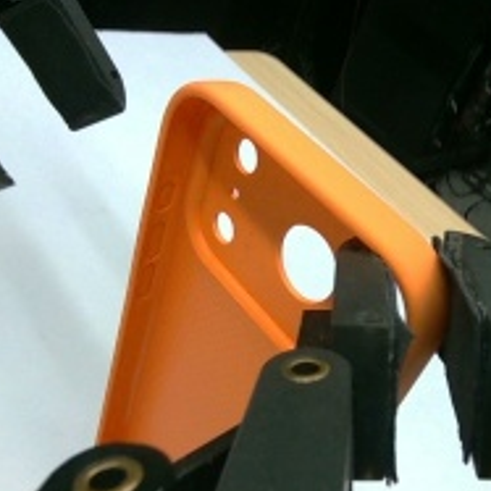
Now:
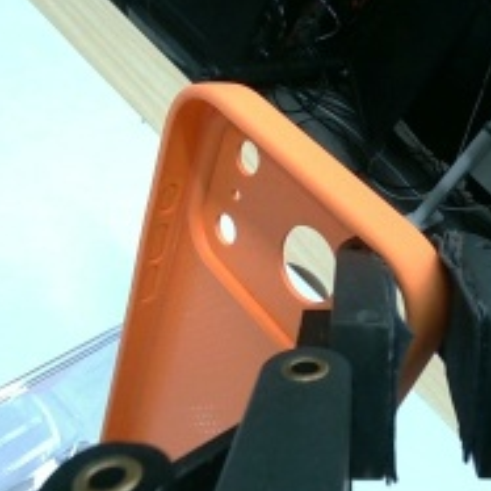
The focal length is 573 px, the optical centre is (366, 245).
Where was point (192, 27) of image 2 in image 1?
[377, 129]
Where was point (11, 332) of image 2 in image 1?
[446, 452]
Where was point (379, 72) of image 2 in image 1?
out of view
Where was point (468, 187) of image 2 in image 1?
out of view
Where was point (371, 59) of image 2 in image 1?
out of view
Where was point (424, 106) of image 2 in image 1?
out of view
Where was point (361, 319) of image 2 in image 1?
on the gripper
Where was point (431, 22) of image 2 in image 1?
out of view
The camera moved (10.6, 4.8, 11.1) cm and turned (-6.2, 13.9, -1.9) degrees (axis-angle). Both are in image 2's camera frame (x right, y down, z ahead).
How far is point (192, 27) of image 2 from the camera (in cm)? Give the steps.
Match in image 1: (377, 129)
Lens distortion: small
Corrected for the turn = (377, 129) rotated by (6.2, -13.9, 1.9) degrees = (239, 57)
Parallax in x = 239 - 192 = 47 px
Pixels from centre = 239 - 366 = -127 px
Depth = (focal length * move right - pixels from centre * move ahead) / parallax = (573 * 10.6 - (-127) * 11.1) / 47 = (6073.8 - (-1409.7)) / 47 = 7483.5 / 47 = 159.2 cm
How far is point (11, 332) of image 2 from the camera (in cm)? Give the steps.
Match in image 1: (446, 452)
Lens distortion: small
Corrected for the turn = (446, 452) rotated by (6.2, -13.9, 1.9) degrees = (300, 384)
Parallax in x = 300 - 11 = 289 px
Pixels from centre = 300 - 366 = -66 px
Depth = (focal length * move right - pixels from centre * move ahead) / parallax = (573 * 10.6 - (-66) * 11.1) / 289 = (6073.8 - (-732.6)) / 289 = 6806.4 / 289 = 23.6 cm
